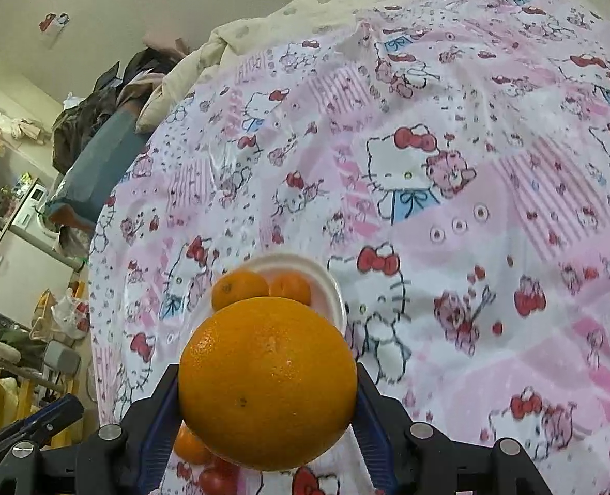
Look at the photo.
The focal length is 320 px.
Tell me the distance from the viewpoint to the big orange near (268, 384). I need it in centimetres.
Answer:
8.7 cm
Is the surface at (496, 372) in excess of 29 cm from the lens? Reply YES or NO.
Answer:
NO
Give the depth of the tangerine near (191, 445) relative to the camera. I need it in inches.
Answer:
9.4 in
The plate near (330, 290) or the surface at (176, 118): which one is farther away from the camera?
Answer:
the surface at (176, 118)
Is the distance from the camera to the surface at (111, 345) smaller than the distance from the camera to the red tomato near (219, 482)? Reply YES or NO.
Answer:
NO
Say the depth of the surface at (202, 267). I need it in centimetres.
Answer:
41.6 cm
